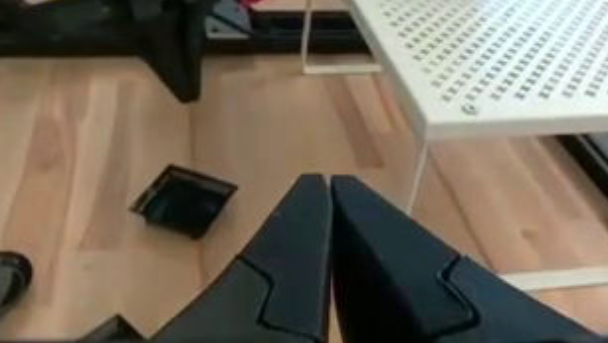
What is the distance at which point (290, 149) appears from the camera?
579mm

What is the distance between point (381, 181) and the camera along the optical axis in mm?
556

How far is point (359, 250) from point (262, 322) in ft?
0.084

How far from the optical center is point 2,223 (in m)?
0.477

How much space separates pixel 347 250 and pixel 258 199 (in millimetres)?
438

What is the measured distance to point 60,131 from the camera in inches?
22.37

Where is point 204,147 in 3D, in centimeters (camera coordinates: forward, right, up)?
(57.0, -8.8, 2.2)

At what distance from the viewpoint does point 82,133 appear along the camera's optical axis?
56.9 centimetres

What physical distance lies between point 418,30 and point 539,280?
0.202 m

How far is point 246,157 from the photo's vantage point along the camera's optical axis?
22.26 inches

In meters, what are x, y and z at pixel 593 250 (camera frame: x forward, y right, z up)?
(0.516, 0.224, -0.060)

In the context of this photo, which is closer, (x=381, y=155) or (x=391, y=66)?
(x=391, y=66)

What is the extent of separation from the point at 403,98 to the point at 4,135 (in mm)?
362

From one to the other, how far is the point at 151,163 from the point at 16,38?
240mm

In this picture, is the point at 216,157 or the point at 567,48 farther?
the point at 216,157

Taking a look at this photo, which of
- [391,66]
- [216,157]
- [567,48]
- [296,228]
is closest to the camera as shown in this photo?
[296,228]

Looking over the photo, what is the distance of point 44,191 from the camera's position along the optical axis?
1.666 ft

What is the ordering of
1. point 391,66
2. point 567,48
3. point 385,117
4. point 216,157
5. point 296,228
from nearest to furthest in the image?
1. point 296,228
2. point 391,66
3. point 567,48
4. point 216,157
5. point 385,117

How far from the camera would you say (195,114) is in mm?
610

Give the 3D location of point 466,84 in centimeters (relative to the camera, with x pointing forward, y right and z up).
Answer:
(39.4, 9.9, 5.4)

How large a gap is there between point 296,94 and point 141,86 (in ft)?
0.511

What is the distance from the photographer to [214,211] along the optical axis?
19.62 inches

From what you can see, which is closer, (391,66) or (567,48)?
(391,66)
